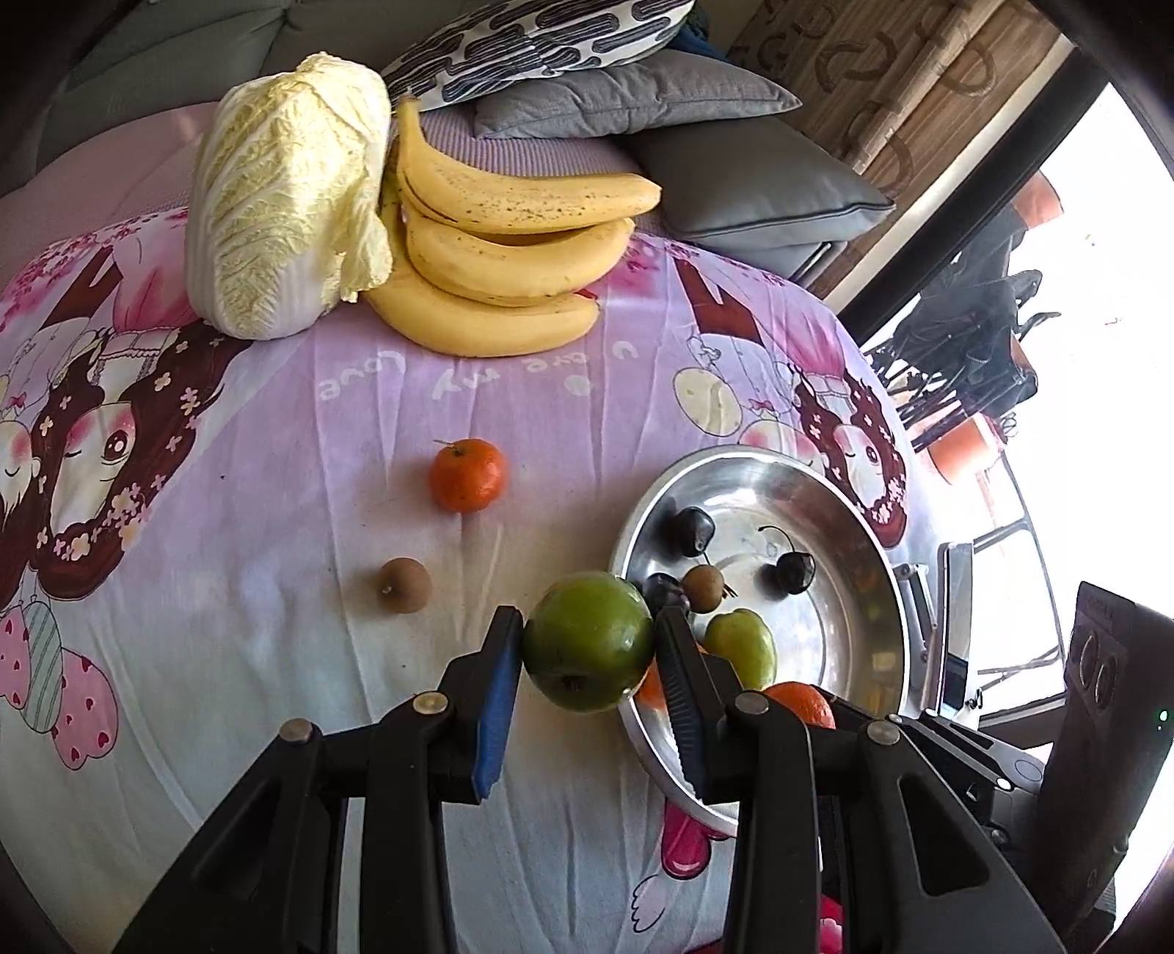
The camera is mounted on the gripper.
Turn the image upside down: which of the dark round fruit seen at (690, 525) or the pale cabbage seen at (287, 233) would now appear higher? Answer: the dark round fruit
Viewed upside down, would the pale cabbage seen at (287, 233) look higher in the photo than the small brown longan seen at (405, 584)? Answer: no
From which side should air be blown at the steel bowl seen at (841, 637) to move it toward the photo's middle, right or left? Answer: right
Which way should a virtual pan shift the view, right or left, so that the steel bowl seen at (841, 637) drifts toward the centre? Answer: right
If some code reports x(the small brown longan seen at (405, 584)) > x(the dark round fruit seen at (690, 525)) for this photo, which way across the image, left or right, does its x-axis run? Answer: left
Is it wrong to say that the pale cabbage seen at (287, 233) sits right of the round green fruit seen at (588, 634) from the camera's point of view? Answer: yes
